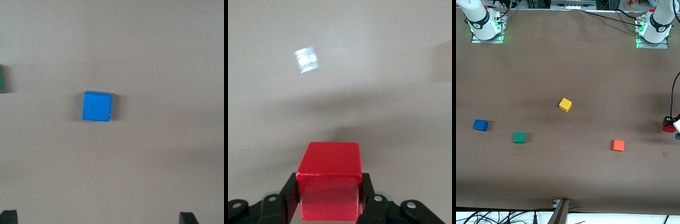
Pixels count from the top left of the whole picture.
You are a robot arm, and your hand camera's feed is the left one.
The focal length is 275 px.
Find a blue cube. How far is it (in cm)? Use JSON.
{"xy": [98, 105], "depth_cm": 49.1}
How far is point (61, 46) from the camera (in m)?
0.523
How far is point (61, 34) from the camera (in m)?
0.519
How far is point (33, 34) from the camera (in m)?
0.519
